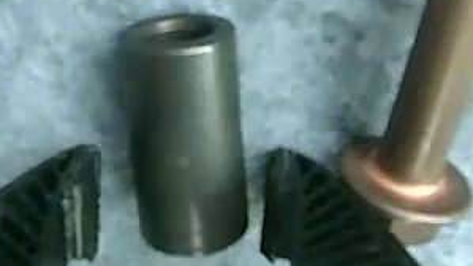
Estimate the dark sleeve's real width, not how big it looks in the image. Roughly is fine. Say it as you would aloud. Two centimetres.
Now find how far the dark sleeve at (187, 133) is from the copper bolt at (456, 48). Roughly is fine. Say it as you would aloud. Four centimetres.
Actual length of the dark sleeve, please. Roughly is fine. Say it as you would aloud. Four centimetres.
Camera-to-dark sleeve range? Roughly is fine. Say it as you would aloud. Eleven centimetres.
